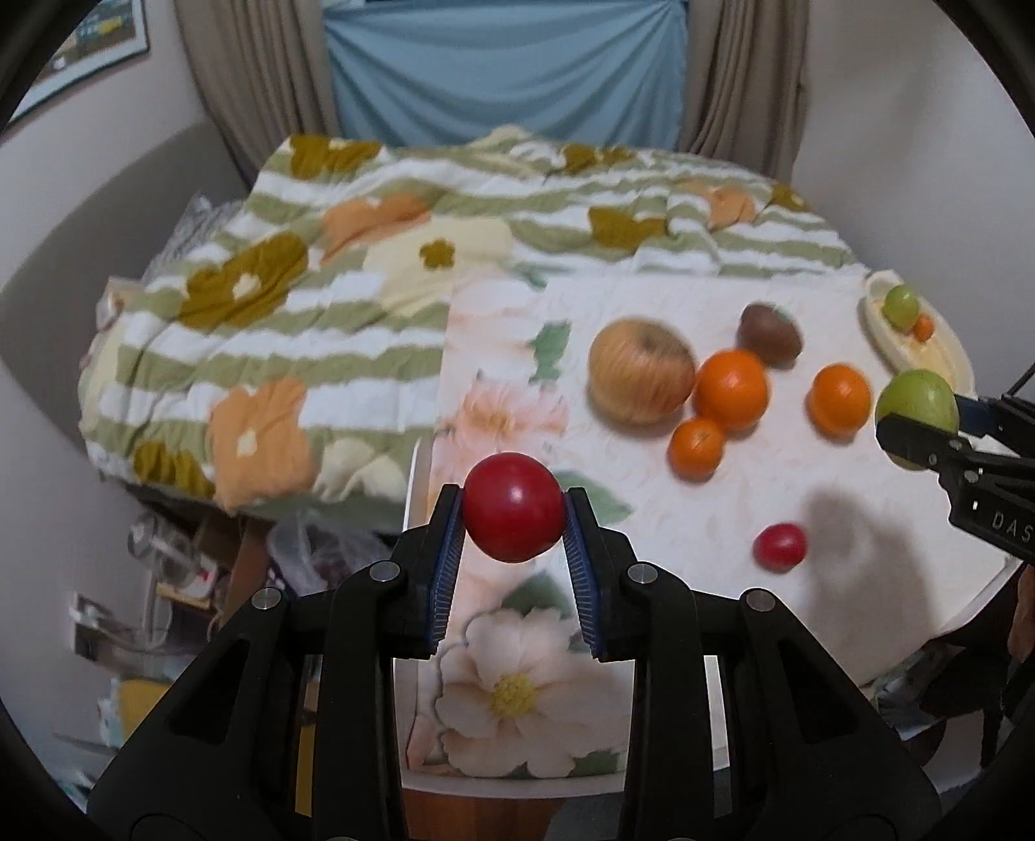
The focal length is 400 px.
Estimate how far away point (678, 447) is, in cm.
23.0
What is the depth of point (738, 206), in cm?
81.0
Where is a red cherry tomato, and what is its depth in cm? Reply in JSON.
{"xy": [515, 515], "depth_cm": 10.2}
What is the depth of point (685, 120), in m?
1.115
